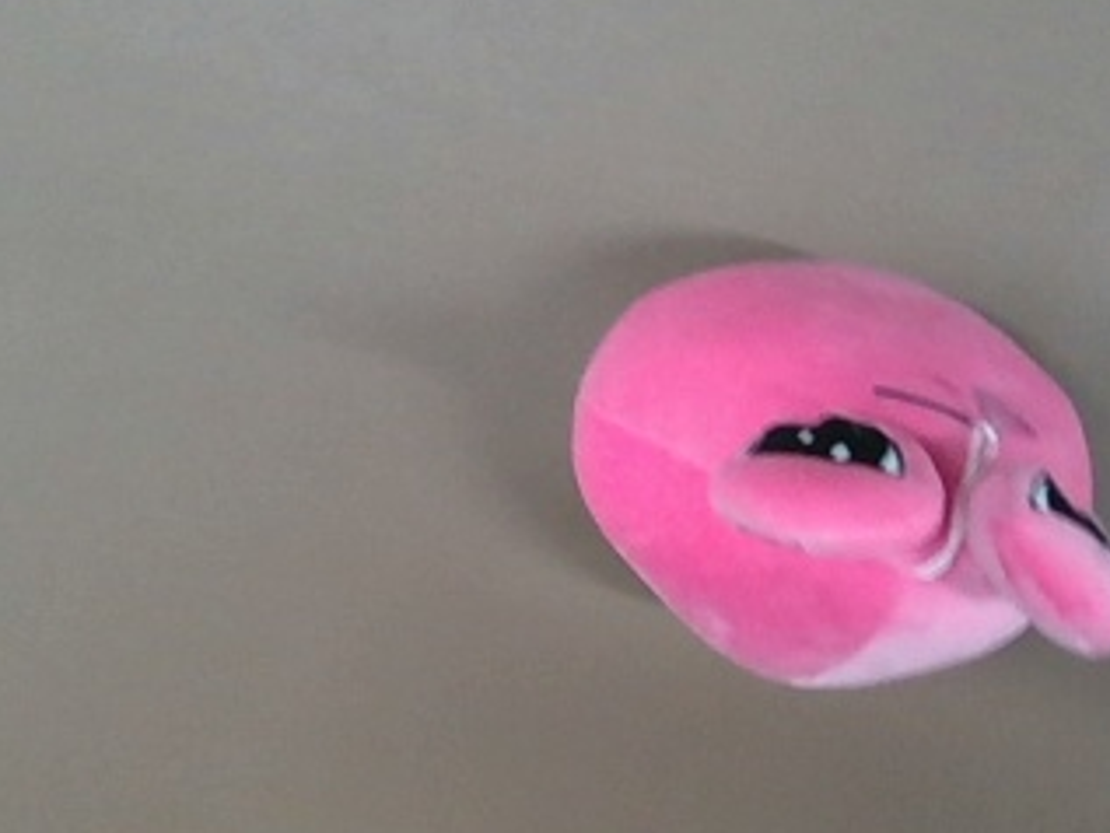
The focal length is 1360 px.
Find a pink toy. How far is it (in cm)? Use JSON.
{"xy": [824, 456], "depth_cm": 39.2}
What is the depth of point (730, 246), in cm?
53.4
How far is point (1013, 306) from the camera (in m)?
0.533
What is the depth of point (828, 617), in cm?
44.2
